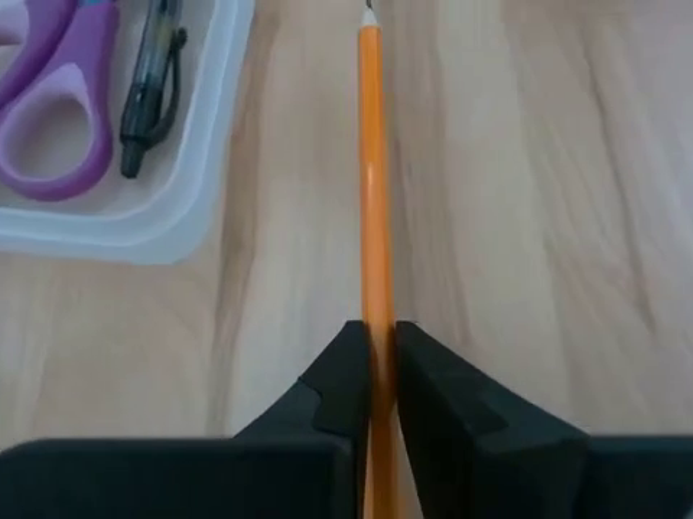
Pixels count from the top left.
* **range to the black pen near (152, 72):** 14.7 cm
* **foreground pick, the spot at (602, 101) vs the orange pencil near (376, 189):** the orange pencil near (376, 189)
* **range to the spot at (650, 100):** 15.0 cm
